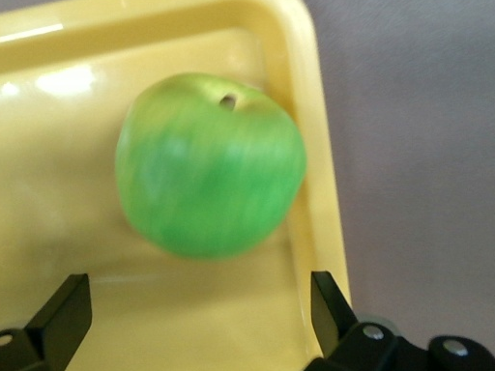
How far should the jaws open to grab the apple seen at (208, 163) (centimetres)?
7.5 centimetres
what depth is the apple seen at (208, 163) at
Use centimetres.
13.6 centimetres
